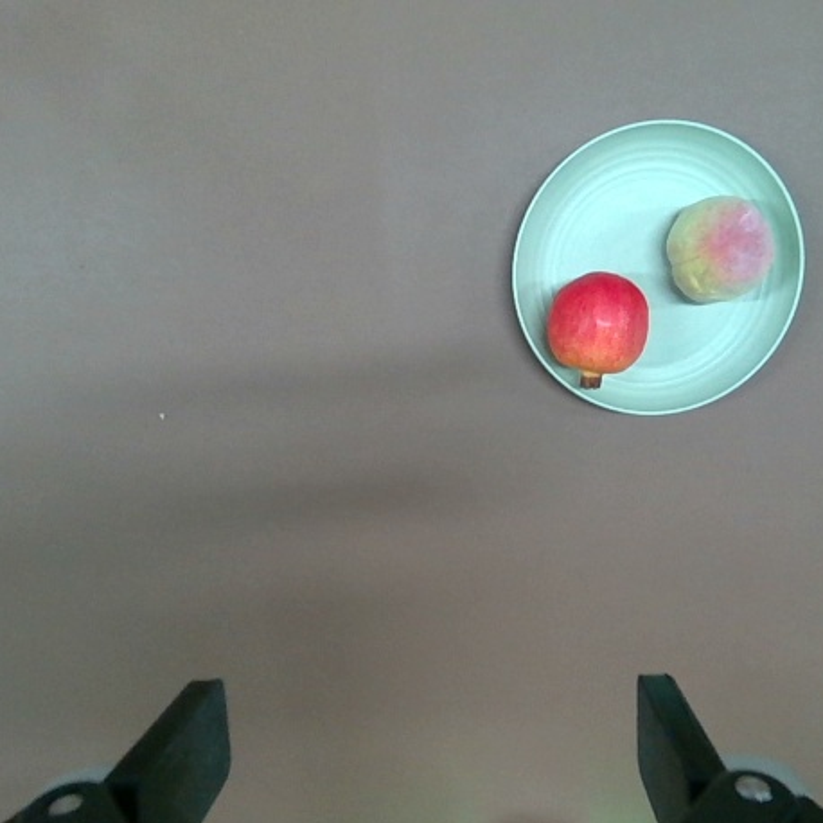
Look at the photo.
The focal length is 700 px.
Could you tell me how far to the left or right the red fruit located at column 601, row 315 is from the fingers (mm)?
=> 102 millimetres to the right.
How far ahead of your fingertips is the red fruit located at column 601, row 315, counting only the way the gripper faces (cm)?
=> 35.2 centimetres.
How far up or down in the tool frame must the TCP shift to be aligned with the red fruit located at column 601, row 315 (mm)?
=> 105 millimetres up.
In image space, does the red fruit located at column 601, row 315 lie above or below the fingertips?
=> Above.
